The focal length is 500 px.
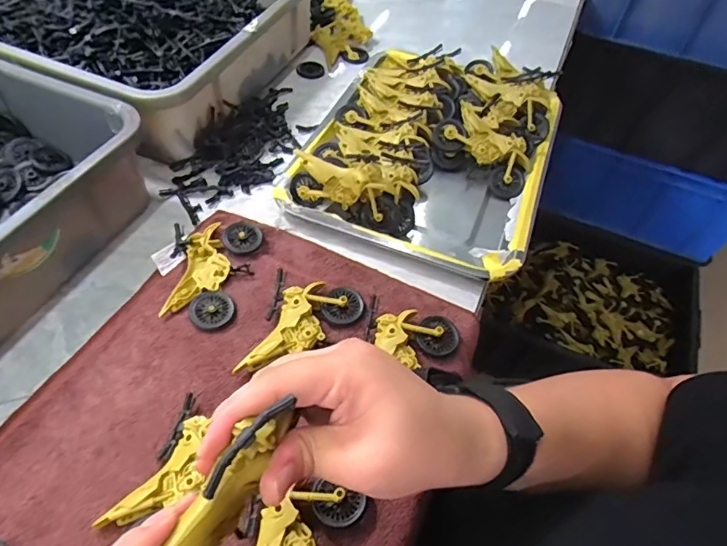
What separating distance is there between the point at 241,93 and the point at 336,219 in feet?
0.774

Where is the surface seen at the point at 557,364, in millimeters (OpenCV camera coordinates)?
(424, 200, 1085)

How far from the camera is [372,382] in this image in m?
0.218

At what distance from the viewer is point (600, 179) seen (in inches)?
47.22

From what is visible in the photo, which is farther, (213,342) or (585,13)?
(585,13)

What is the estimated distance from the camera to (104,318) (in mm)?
429

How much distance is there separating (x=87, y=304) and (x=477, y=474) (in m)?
0.366

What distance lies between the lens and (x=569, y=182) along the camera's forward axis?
123.5 centimetres

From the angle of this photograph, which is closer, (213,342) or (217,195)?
(213,342)

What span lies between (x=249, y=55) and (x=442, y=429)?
1.664 feet

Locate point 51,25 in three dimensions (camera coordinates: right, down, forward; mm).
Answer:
(-360, -285, 572)

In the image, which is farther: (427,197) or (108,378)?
(427,197)

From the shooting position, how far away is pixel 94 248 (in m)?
0.462

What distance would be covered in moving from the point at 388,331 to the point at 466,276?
0.348 ft

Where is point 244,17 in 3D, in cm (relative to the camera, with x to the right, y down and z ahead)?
(-15.3, -33.0, 64.0)

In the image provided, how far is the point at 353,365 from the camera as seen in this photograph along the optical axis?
0.715 feet

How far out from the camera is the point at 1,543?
31.0cm

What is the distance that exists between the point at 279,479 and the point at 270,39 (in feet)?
1.842

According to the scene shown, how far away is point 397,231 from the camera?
1.631 feet

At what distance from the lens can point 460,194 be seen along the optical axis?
54.7cm

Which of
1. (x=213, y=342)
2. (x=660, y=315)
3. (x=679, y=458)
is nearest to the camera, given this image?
(x=679, y=458)

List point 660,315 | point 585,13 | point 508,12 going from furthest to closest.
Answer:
point 660,315 > point 585,13 > point 508,12

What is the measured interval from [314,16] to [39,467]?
2.246ft
